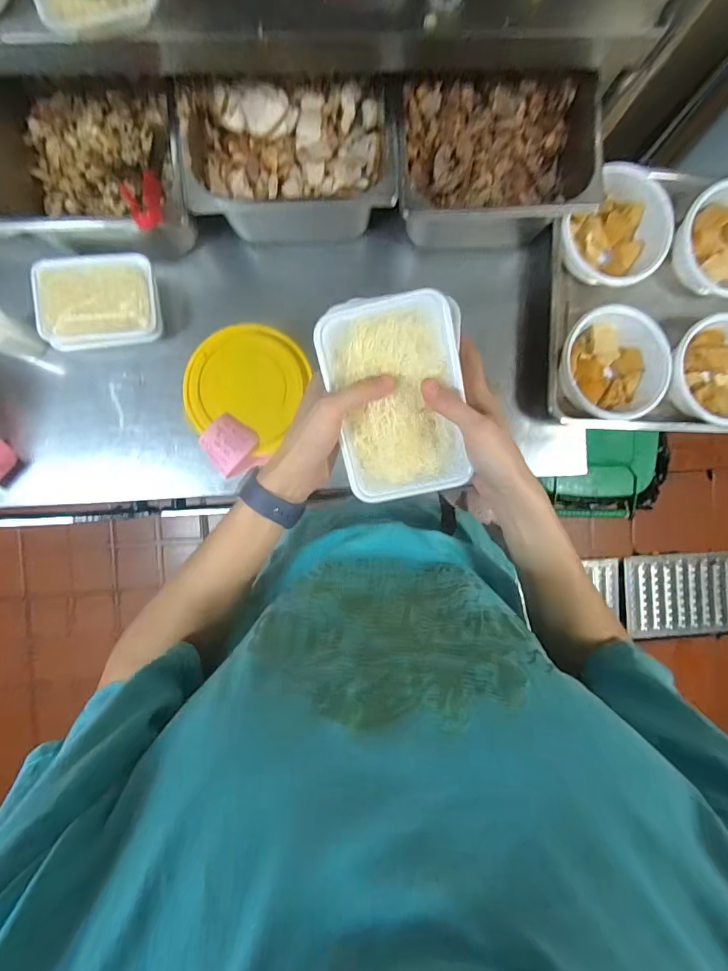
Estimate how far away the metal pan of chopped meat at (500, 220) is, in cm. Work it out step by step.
Edge pixels: (399, 160), (603, 160)
Real size ~ 28.2 cm
Apparent size = 603 - 399 = 204 px
Focal length ~ 440 px
Distance from the camera = focal length * real size / apparent size = 440 * 28.2 / 204 = 60.8 cm
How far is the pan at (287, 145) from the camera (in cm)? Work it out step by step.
Edge pixels: (181, 161), (397, 161)
Real size ~ 29.5 cm
Apparent size = 397 - 181 = 216 px
Distance from the camera = focal length * real size / apparent size = 440 * 29.5 / 216 = 60.1 cm
